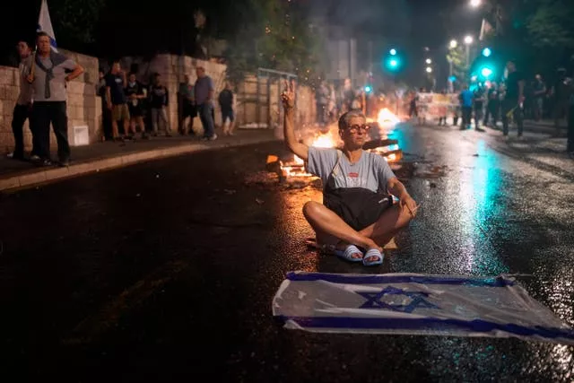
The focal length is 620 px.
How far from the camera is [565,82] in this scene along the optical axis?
18.4 meters

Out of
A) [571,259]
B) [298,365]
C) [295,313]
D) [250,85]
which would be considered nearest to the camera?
[298,365]

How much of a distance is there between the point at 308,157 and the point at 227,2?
18735 mm

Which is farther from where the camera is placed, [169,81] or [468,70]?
[468,70]

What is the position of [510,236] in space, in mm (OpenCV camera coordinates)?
(2140, 429, 5922)

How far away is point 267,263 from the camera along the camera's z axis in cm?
488

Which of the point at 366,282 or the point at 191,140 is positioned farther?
the point at 191,140

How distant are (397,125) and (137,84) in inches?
761

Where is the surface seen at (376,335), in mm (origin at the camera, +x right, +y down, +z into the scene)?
(465, 753, 3230)

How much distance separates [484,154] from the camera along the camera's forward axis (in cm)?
1462

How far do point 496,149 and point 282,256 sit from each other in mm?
12472

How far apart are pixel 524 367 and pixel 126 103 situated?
14830 mm

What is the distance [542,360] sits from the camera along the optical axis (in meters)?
2.95

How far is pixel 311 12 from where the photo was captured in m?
39.0

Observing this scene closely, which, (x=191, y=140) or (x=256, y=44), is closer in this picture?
(x=191, y=140)

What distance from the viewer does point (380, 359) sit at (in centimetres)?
295

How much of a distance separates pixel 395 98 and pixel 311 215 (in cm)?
5238

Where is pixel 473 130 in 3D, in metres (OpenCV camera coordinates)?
(7.95, -2.59, 26.33)

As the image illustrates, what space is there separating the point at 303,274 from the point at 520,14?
122 feet

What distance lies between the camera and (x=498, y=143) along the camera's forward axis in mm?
18172

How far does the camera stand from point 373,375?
2.79m

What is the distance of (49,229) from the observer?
6.25m

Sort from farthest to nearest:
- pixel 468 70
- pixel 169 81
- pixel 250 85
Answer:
pixel 468 70
pixel 250 85
pixel 169 81
